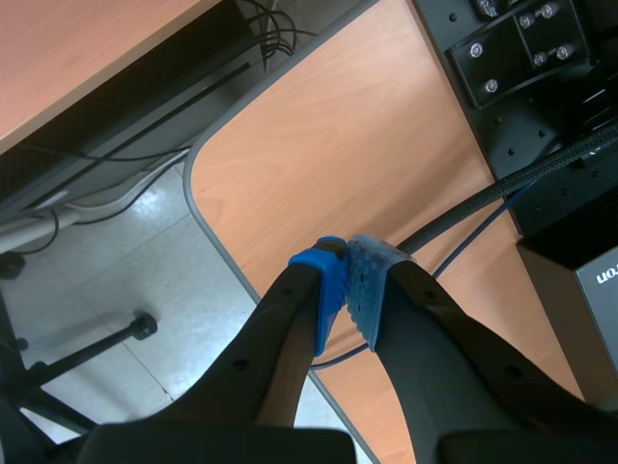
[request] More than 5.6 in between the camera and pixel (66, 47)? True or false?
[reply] True.
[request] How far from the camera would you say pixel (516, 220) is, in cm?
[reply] Approximately 34.6 cm.
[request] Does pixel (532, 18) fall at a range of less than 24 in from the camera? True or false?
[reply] True.
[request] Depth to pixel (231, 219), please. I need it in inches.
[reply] It's 13.0 in away.
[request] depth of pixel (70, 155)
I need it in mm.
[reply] Maybe 472 mm.
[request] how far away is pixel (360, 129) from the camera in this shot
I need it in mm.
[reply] Estimated at 321 mm.
